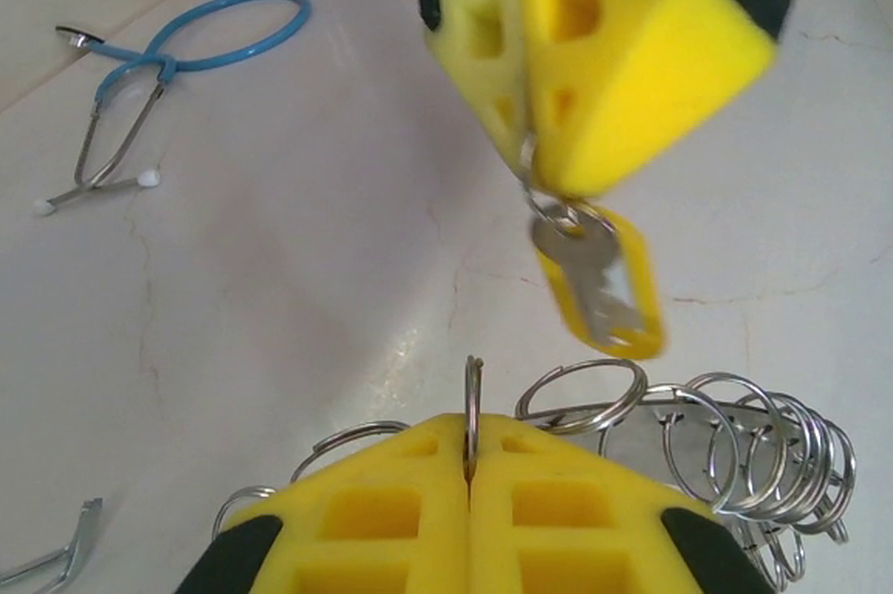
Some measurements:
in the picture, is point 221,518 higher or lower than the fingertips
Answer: Lower.
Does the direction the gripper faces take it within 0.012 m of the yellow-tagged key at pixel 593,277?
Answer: No.
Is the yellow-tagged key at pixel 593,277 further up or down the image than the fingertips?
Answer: Up.
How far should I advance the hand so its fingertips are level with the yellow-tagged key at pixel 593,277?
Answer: Roughly 0.020 m.
